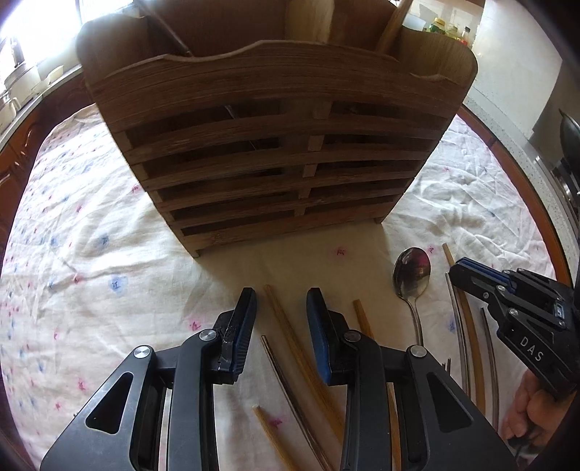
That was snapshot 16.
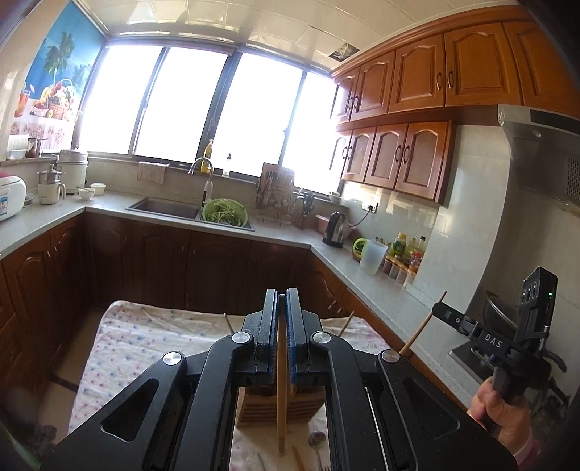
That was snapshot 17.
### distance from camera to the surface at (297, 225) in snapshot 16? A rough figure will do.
Around 13 centimeters.

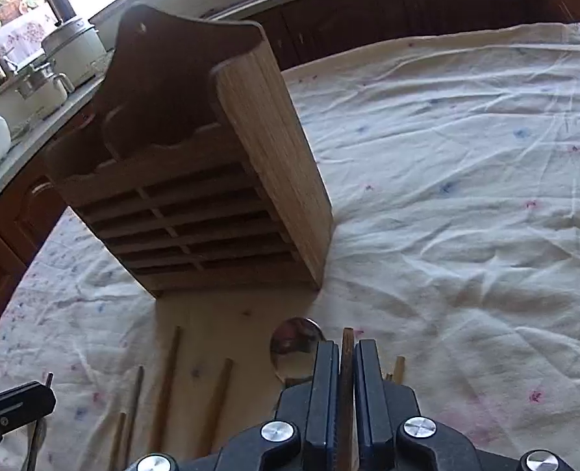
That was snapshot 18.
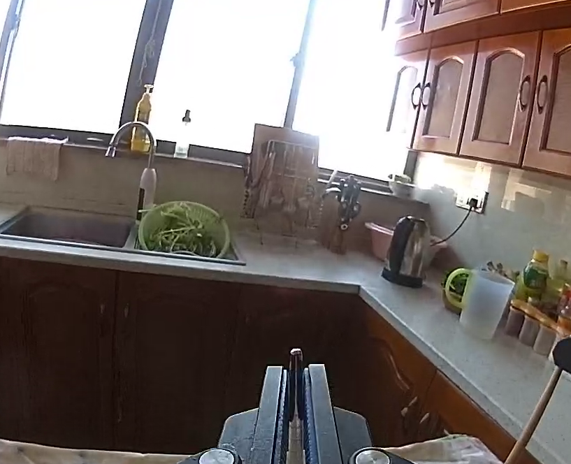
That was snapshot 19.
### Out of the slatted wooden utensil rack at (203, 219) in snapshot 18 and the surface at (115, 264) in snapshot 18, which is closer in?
The slatted wooden utensil rack at (203, 219) in snapshot 18.

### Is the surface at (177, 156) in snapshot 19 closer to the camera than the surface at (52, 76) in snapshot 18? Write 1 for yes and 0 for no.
0

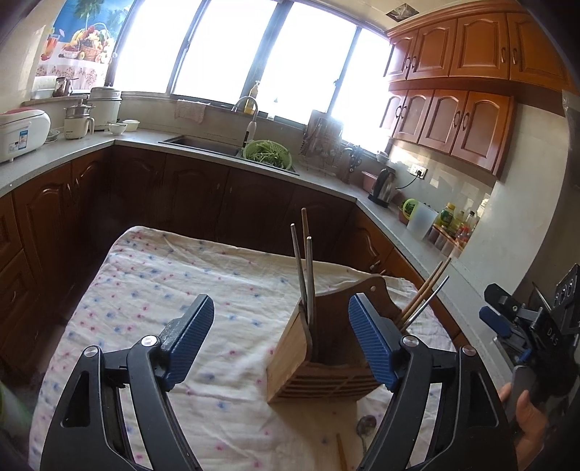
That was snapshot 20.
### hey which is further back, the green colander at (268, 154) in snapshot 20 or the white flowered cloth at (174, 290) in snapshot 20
The green colander.

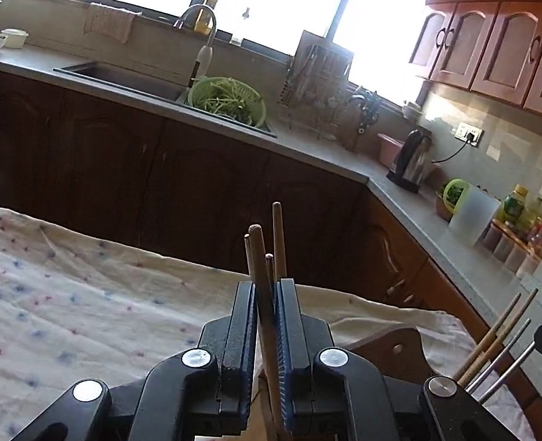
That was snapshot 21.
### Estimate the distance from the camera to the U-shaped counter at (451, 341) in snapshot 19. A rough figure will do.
Around 97 centimeters.

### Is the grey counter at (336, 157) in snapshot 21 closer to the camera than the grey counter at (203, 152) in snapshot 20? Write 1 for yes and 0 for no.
0

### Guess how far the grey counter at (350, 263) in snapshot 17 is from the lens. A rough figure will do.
Around 119 centimeters.

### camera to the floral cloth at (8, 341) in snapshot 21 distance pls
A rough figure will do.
Around 24 centimeters.

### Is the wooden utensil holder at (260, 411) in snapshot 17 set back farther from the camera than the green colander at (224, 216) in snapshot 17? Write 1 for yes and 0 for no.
0

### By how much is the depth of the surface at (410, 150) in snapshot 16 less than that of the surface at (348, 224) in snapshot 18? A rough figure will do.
18 centimeters.

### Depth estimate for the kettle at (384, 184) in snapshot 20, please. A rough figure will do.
Around 124 centimeters.

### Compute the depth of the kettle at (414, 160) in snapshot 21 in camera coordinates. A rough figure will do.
Around 127 centimeters.

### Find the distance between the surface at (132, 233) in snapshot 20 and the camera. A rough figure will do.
Around 40 centimeters.

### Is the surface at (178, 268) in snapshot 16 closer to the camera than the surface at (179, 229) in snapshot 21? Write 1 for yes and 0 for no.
1

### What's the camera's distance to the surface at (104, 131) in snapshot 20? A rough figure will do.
Around 99 centimeters.

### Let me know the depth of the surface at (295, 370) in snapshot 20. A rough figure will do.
Around 18 centimeters.

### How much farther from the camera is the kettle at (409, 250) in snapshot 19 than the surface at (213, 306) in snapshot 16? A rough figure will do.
127 centimeters.

